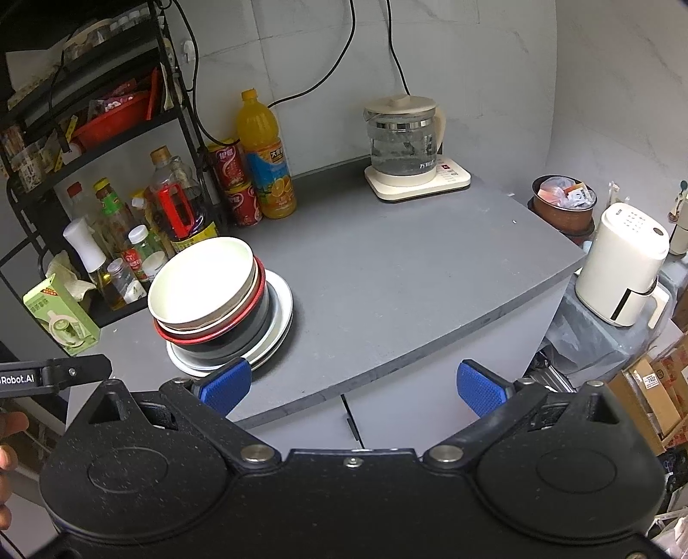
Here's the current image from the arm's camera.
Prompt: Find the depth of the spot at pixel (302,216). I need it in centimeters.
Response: 68.3

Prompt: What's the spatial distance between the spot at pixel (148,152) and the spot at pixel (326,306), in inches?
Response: 20.1

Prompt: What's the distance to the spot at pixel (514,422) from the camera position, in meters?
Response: 0.065

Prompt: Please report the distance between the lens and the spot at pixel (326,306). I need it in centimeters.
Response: 48.2

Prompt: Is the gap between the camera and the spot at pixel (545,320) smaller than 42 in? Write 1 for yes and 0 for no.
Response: 1

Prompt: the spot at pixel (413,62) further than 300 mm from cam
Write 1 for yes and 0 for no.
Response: 1

